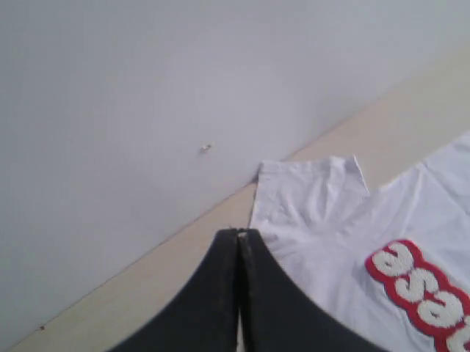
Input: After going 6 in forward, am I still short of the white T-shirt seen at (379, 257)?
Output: yes
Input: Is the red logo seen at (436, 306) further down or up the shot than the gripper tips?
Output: down
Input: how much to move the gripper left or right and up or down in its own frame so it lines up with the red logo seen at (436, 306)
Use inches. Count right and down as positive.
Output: +8.7, +8.6
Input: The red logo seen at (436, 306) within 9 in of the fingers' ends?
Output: no
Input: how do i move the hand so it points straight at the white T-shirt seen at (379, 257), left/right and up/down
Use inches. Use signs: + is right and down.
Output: +7.1, +8.0
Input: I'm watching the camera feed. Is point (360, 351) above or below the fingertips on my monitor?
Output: below
